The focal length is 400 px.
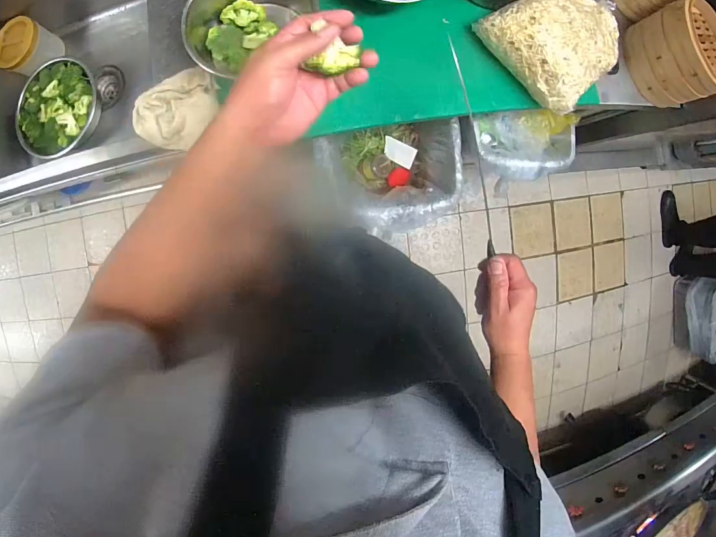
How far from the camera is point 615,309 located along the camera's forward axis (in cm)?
151.6

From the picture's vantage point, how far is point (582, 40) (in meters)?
0.416

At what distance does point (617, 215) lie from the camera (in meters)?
1.450

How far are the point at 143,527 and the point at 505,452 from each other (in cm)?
20.8

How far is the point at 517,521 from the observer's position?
0.590 feet

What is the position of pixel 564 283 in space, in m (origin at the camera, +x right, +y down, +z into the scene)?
(0.837, 0.070, 1.459)

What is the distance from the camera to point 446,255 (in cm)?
138.9

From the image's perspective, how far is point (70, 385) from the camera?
6.99 inches

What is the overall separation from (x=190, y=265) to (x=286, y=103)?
0.157 meters

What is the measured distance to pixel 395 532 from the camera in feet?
0.464

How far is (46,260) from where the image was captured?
1305mm

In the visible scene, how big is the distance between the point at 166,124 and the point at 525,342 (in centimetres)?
53.5

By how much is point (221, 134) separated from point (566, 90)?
1.435ft

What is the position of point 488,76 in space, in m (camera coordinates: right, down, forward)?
(0.198, -0.262, 0.503)

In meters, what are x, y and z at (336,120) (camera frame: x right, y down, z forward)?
(-0.023, -0.193, 0.503)

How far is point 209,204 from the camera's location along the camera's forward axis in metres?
0.314

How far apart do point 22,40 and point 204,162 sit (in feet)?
2.549
